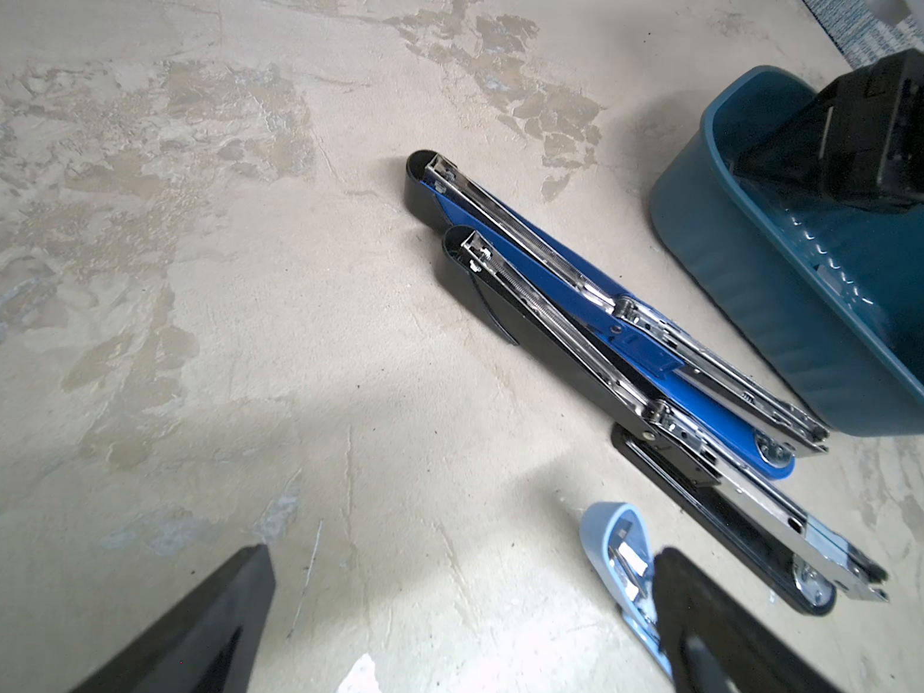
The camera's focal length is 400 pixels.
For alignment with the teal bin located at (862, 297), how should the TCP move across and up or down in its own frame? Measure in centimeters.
The in-plane displacement from the gripper axis to the teal bin located at (862, 297) amounts to 34.1 cm right and 3.0 cm down.

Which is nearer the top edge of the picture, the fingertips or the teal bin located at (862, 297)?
The teal bin located at (862, 297) is closer to the top edge than the fingertips.

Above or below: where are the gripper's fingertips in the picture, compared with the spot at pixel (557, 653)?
In the picture, the gripper's fingertips are above the spot at pixel (557, 653).

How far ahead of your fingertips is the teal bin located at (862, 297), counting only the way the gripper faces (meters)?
0.247 m forward.

